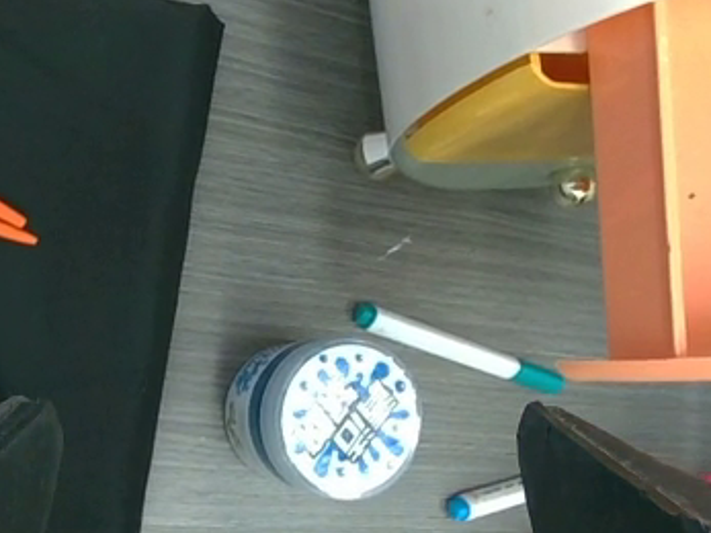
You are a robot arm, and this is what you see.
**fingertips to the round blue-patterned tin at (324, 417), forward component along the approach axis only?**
Still 8.9 cm.

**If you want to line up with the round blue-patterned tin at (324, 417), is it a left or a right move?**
Hmm, right.

